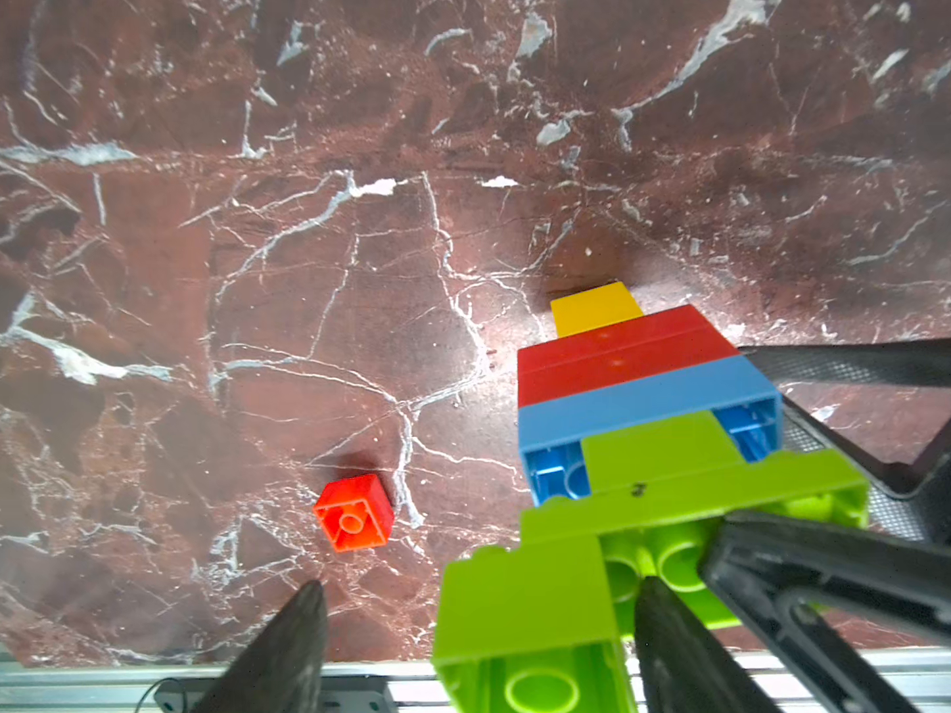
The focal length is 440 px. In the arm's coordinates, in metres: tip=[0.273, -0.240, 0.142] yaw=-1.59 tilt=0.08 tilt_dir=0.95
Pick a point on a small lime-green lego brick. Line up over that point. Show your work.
Small lime-green lego brick: pixel (528, 662)
Where the gripper would land: (482, 597)
Error right in the image ≈ 0.009 m
Error up in the image ≈ 0.006 m (measured in the arm's xy plane; from this camera angle, the point appears below the landing spot)
Image right, in the arm's axes = (cos(yaw), sin(yaw)) = (cos(-1.59), sin(-1.59)) = (-0.019, -1.000)
Image up, in the arm's axes = (-sin(yaw), cos(yaw)) = (1.000, -0.019)
Move = error right × image right + error up × image up = 0.009 × (-0.019, -1.000) + 0.006 × (1.000, -0.019) = (0.006, -0.009) m
Target = tip + move = (0.273, -0.240) + (0.006, -0.009) = (0.279, -0.249) m
Length of the move = √(0.006² + (-0.009)²) = 0.011 m
Already lined up (within 0.02 m)? 0.011 < 0.02, so yes
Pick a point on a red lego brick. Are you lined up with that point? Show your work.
Red lego brick: pixel (353, 505)
Where the gripper would land: (482, 597)
Error right in the image ≈ -0.078 m
Error up in the image ≈ -0.089 m (measured in the arm's xy plane; from this camera angle, the point appears above the landing spot)
Image right, in the arm's axes = (cos(yaw), sin(yaw)) = (cos(-1.59), sin(-1.59)) = (-0.019, -1.000)
Image up, in the arm's axes = (-sin(yaw), cos(yaw)) = (1.000, -0.019)
Move = error right × image right + error up × image up = -0.078 × (-0.019, -1.000) + (-0.089) × (1.000, -0.019) = (-0.088, 0.080) m
Target = tip + move = (0.273, -0.240) + (-0.088, 0.080) = (0.185, -0.160) m
Length of the move = √((-0.088)² + 0.080²) = 0.119 m
Lined up (within 0.02 m)? 0.119 ≥ 0.02, so no
